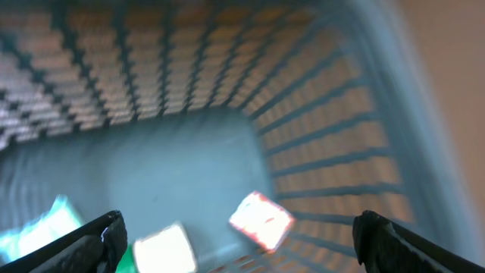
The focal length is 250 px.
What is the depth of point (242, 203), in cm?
39.4
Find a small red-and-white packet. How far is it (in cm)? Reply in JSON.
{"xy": [260, 219], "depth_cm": 37.8}
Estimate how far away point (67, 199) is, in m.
0.31
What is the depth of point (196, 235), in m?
0.36
